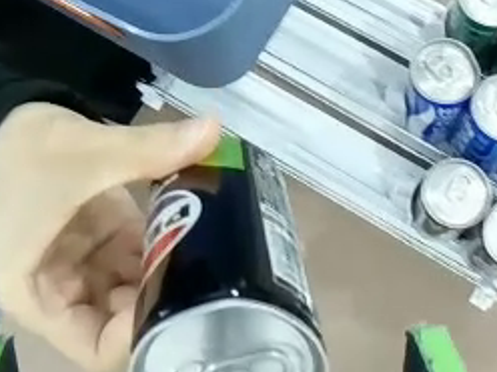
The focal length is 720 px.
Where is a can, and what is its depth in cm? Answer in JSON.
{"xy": [231, 371], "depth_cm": 17.7}
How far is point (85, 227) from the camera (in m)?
0.298
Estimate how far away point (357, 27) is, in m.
0.682
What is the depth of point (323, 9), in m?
0.692
